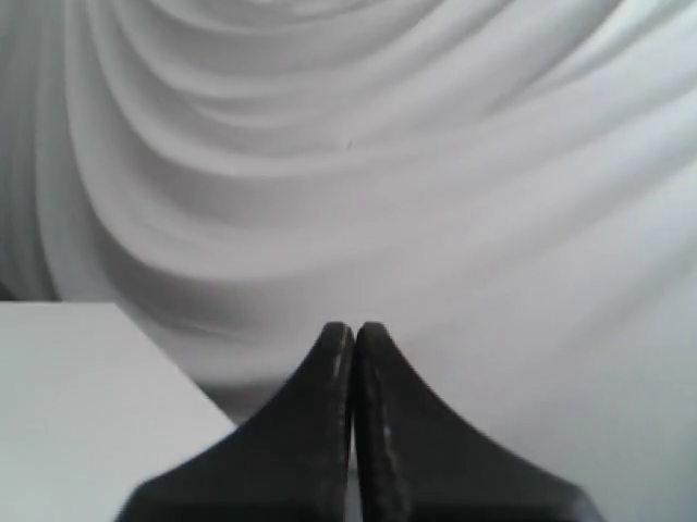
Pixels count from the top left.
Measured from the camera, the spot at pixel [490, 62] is 927 millimeters away.
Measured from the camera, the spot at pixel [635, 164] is 823 millimeters away.
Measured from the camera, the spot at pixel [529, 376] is 861 millimeters away.
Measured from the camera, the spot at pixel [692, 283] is 753 millimeters away.
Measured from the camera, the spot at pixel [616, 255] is 818 millimeters away.
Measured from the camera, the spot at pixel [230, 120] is 1019 millimeters away.
